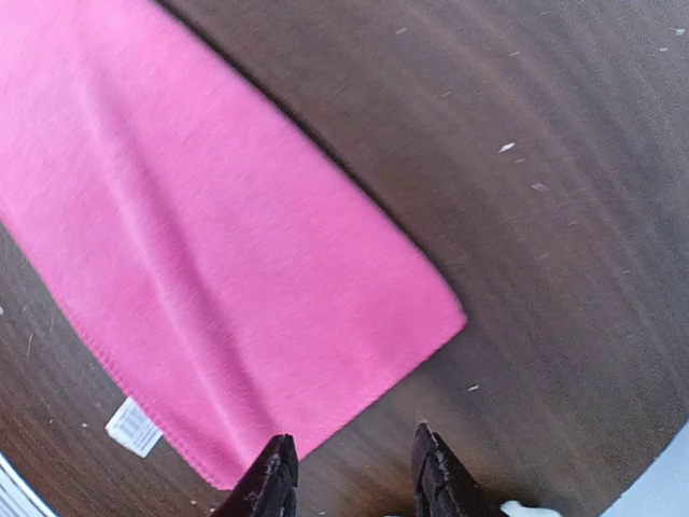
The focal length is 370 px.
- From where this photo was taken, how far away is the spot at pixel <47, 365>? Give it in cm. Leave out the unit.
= 15.4
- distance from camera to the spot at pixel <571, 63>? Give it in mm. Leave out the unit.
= 147
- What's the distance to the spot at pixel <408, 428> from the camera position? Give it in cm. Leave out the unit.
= 16.1
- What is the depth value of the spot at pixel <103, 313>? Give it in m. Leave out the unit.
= 0.152
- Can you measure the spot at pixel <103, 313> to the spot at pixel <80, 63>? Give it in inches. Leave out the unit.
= 5.3
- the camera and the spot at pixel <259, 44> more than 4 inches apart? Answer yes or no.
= Yes.
